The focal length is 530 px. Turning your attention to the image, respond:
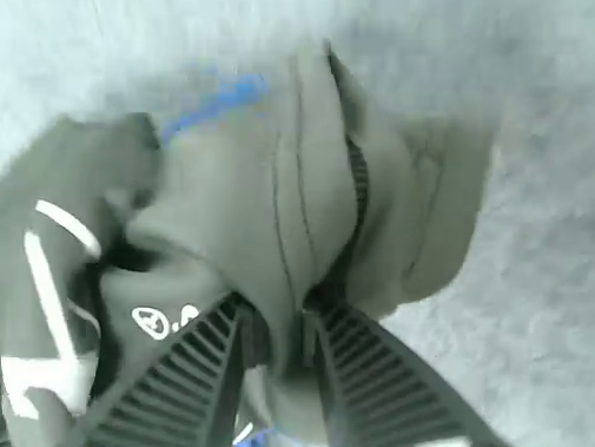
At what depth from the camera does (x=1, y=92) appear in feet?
0.926

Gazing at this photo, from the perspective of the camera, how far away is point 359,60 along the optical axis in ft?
0.763

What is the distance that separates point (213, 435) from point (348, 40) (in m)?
0.189

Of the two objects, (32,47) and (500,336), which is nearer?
(500,336)

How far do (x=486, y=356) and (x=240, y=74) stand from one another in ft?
0.547

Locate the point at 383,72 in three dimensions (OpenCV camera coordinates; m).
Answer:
(0.038, -0.066, 0.230)

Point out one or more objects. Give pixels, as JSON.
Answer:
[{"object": "olive-green shirt", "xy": [324, 208]}]

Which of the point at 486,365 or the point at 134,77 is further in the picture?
the point at 134,77

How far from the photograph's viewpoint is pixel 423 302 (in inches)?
9.17

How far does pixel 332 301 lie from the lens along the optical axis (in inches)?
4.81

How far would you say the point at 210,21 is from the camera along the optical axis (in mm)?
249

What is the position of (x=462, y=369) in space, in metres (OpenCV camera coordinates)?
(0.071, 0.063, 0.231)

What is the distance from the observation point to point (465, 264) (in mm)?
227

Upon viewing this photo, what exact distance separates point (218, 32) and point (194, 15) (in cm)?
1.4

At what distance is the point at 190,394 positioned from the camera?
9.3cm

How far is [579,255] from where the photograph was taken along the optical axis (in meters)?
0.216

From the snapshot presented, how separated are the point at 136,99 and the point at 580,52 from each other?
20.0 centimetres

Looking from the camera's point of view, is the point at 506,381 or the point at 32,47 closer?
the point at 506,381
